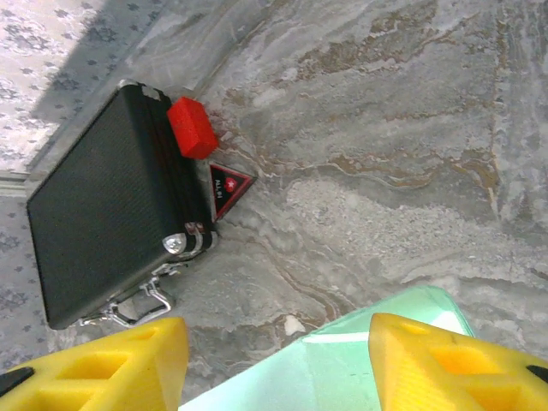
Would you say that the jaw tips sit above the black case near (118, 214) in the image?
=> no
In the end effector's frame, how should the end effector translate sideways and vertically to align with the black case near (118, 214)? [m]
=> left 0.167 meters / down 0.088 meters
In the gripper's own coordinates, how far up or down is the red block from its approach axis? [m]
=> up 0.007 meters
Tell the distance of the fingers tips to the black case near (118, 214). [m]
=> 0.313 meters
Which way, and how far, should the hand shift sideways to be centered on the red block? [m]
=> left 0.093 meters
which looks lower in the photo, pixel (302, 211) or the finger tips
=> the finger tips
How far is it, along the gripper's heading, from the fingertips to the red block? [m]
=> 0.291 meters
